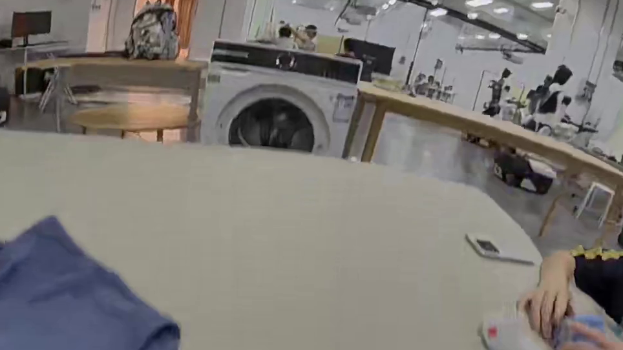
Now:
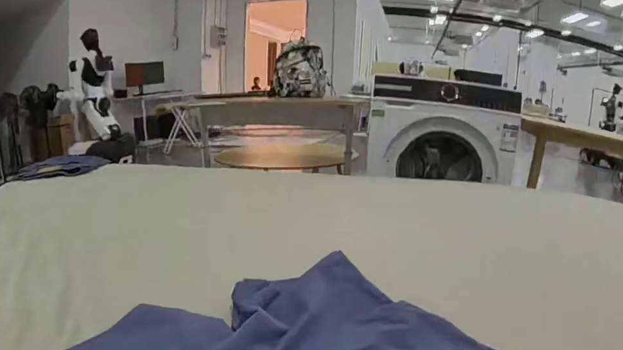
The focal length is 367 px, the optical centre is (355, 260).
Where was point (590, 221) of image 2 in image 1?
[374, 192]
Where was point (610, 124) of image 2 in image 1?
[494, 106]
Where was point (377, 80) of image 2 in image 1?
[215, 46]
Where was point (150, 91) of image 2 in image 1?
[35, 41]
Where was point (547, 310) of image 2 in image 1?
[235, 273]
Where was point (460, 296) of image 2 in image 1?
[158, 256]
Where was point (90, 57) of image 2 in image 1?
out of view
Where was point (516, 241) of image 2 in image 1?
[262, 207]
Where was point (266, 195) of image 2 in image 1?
[66, 162]
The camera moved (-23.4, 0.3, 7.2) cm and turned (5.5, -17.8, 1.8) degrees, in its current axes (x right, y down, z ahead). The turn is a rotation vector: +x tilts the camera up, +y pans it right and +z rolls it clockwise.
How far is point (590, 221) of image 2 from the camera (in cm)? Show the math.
Match in image 1: (374, 192)
Lens distortion: too large to triangulate
Estimated depth ≈ 71.1 cm
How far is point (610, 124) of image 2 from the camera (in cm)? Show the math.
Match in image 1: (494, 106)
Lens distortion: too large to triangulate
Estimated depth ≈ 499.6 cm
